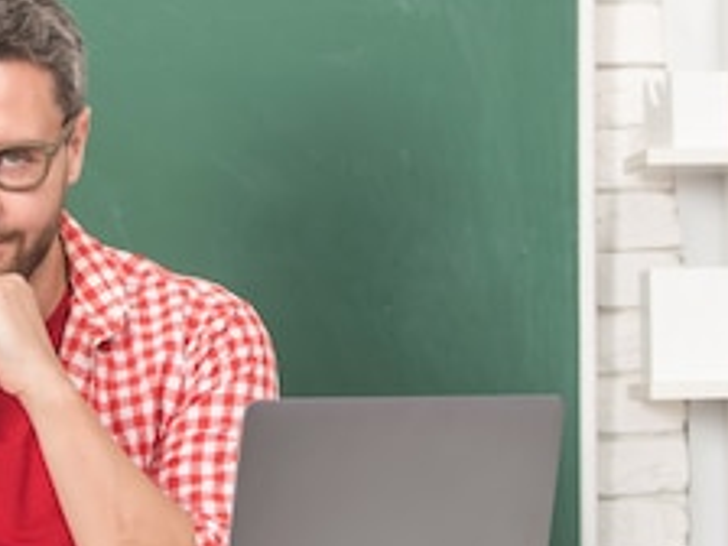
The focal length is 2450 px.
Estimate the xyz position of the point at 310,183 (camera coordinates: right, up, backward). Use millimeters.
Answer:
(-68, 113, -3084)

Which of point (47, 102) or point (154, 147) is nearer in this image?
point (47, 102)

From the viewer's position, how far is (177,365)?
252 centimetres

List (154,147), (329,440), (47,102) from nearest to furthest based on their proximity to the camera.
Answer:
1. (329,440)
2. (47,102)
3. (154,147)

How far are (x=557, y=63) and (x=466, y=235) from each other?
0.25 metres

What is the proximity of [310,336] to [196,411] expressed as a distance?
65 cm

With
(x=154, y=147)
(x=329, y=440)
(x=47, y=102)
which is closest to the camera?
(x=329, y=440)

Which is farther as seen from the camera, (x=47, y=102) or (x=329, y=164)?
(x=329, y=164)

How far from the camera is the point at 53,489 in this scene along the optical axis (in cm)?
242

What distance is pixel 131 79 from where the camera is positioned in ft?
10.0

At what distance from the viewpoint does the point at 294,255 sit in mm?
3081

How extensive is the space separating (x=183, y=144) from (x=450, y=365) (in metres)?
0.43

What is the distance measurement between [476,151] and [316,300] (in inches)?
10.8

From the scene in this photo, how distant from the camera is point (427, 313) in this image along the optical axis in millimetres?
3095

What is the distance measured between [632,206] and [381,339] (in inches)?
14.6

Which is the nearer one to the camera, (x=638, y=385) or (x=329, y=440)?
(x=329, y=440)

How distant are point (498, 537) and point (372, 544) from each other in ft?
0.47

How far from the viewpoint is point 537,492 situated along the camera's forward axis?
212 centimetres

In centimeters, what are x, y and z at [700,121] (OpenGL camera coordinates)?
(41, 18, -300)

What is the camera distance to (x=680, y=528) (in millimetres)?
3158

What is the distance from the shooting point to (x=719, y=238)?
3.17m

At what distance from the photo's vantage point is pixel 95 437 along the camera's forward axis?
2249 millimetres

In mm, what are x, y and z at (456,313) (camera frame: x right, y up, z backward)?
(116, -51, -3093)
